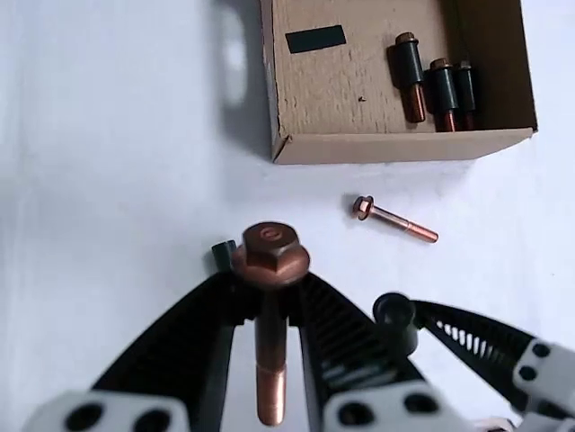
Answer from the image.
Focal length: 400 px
Is the spot at pixel 145,387 nearer the camera than the spot at pixel 115,342, or is it the reverse? The spot at pixel 145,387.
From where this photo was taken, how far away is the spot at pixel 225,20? 13.4 inches.
Depth to the spot at pixel 86,405, please. 2.9 inches.
Estimate the camera's range to the spot at pixel 57,284. 11.2 inches.
In this picture, how far from the camera is the spot at pixel 550,400? 5.2 inches.
The spot at pixel 129,229 is how far from the spot at pixel 57,284? 2.4 inches.
How far does the spot at pixel 129,229 lie from the point of view of this shot? 11.8 inches.
Estimate the distance that separates the spot at pixel 550,400 and the spot at pixel 145,387. 5.1 inches.
